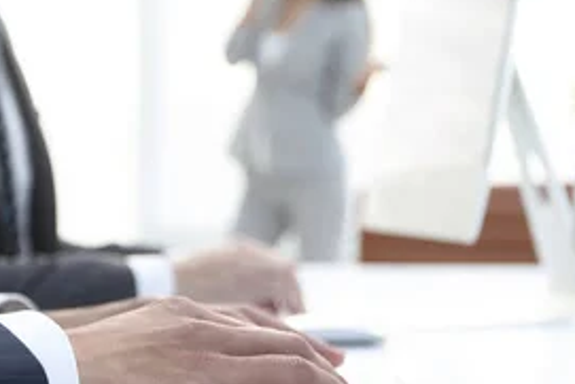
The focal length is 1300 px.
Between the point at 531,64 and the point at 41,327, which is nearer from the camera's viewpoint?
the point at 41,327

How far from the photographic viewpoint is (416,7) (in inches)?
60.7

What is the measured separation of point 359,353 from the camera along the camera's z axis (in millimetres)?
1062

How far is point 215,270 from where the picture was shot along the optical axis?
133 cm

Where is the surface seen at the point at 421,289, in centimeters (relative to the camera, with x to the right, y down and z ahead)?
(17, 12, 163)

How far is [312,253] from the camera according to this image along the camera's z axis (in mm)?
4063

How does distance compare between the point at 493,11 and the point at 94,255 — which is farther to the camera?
the point at 94,255

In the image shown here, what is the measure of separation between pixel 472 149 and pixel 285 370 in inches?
25.2

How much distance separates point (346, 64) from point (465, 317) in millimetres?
2691

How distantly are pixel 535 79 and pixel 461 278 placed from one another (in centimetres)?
53

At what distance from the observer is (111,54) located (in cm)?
534

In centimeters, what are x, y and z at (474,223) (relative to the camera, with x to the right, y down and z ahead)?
(17, 3, 122)

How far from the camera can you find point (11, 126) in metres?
1.65

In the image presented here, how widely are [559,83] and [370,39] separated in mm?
2755

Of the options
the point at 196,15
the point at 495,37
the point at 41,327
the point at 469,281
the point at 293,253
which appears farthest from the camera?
the point at 196,15

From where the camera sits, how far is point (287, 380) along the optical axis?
0.65 metres

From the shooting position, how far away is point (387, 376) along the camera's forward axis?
2.86ft

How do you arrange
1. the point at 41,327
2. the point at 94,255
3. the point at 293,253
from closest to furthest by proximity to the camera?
the point at 41,327
the point at 94,255
the point at 293,253

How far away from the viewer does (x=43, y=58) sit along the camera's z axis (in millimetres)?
5349

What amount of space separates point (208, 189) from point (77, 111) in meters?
0.64

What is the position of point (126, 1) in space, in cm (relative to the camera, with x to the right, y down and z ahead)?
(-66, -78, 530)

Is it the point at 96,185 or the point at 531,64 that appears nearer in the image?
the point at 531,64

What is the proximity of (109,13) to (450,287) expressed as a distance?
12.7 ft
